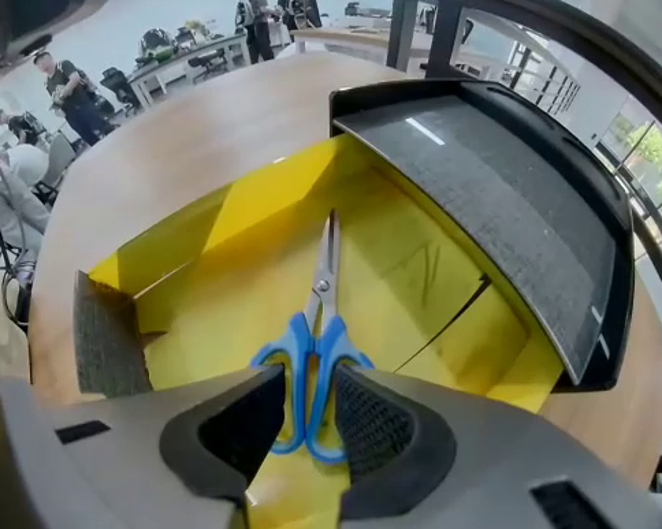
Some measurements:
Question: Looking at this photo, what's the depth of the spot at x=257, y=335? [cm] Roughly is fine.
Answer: 14cm

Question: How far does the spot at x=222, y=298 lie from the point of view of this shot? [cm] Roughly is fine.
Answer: 14cm

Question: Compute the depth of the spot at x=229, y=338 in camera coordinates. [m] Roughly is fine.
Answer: 0.13m

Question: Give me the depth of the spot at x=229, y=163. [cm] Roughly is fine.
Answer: 20cm

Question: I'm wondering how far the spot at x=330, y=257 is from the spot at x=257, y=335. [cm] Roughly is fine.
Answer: 8cm

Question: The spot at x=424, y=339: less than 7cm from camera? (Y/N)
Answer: N

